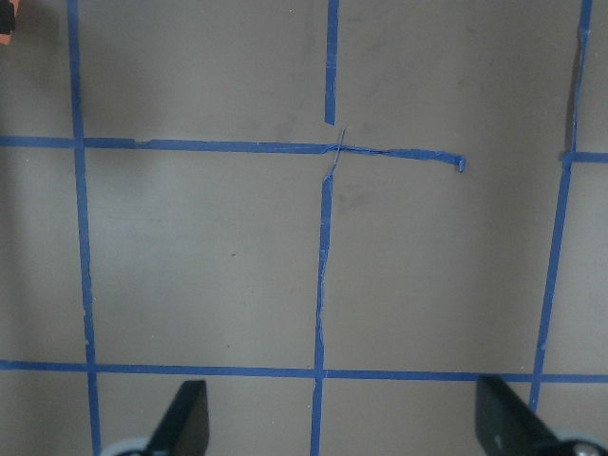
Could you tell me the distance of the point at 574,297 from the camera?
1.519 ft

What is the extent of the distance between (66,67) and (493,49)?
404 millimetres

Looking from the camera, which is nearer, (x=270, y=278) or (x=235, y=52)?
(x=235, y=52)

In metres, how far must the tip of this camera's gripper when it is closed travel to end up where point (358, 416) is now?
0.362

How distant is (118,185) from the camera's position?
1.436 ft

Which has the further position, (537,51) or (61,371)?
(61,371)

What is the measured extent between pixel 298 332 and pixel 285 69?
26.6cm

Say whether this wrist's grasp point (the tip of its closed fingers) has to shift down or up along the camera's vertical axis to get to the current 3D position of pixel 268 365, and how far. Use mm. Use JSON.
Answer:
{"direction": "down", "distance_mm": 88}

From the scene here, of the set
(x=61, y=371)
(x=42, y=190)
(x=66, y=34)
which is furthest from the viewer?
(x=61, y=371)

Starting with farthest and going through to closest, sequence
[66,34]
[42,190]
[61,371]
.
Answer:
[61,371], [42,190], [66,34]

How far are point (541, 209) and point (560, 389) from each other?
0.205 m

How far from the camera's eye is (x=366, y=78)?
42.0cm

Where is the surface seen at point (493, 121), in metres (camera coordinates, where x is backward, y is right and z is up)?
(-0.428, 0.183, 0.106)

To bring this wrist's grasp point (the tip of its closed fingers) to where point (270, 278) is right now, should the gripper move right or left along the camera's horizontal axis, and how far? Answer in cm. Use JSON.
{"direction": "left", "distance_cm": 4.8}

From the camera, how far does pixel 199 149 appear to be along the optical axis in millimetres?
432

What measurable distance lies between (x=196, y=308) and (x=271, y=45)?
0.273 meters

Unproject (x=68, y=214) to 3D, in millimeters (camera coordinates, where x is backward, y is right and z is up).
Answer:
(-443, -238, 15)

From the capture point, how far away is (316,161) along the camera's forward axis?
1.426 feet

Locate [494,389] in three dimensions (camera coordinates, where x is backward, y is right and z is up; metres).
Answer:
(-0.132, 0.057, -0.048)

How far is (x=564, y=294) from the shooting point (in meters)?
0.462

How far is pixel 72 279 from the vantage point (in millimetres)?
456

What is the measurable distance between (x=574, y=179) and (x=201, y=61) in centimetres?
38.3

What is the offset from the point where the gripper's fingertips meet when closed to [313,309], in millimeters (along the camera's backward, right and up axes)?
(-303, -4, -26)

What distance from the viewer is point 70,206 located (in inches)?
17.38

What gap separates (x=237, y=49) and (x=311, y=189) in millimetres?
149

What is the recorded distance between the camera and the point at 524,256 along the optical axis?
0.455m
